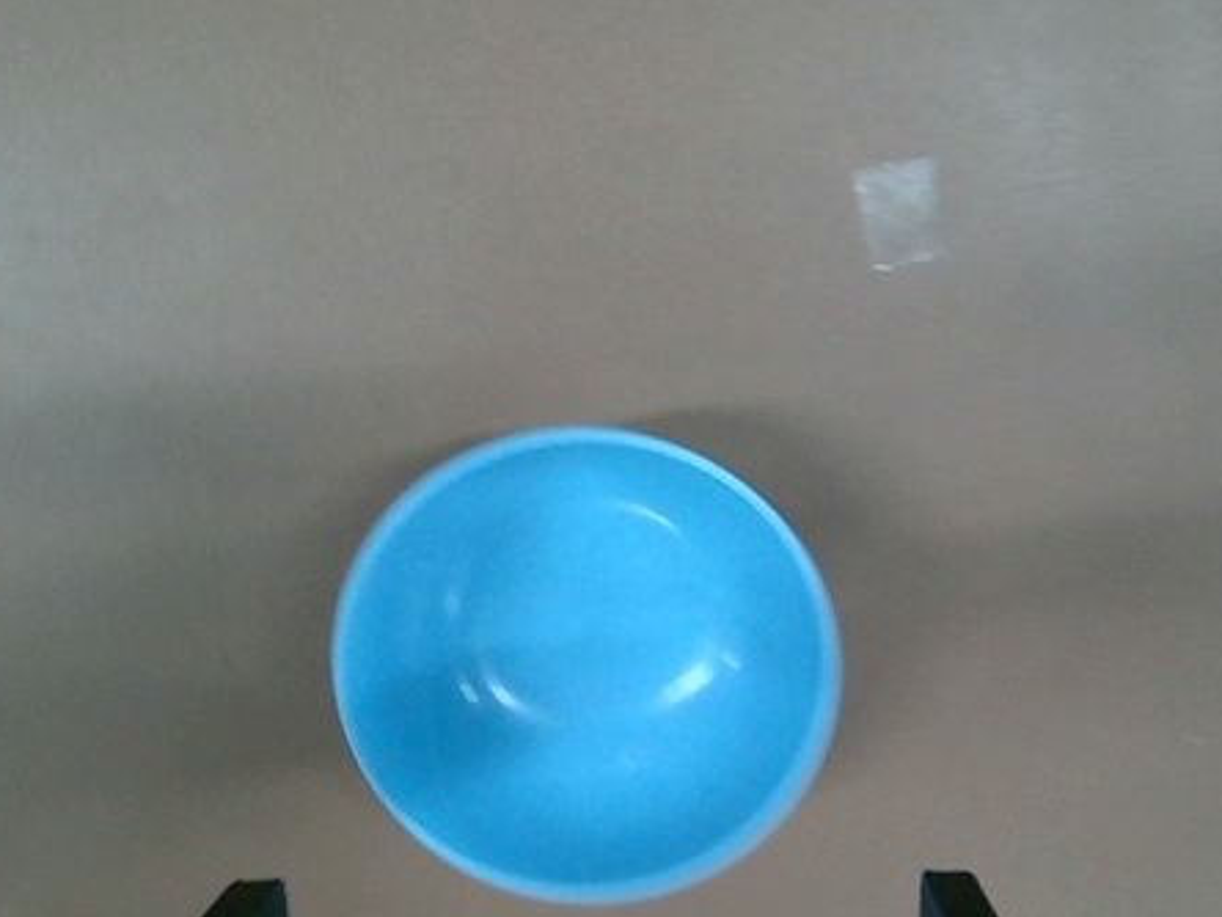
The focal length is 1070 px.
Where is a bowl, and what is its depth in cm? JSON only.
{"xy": [587, 640], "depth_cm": 33.3}
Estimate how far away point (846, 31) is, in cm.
30.6
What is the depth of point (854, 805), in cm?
35.9
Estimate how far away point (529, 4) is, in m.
0.302
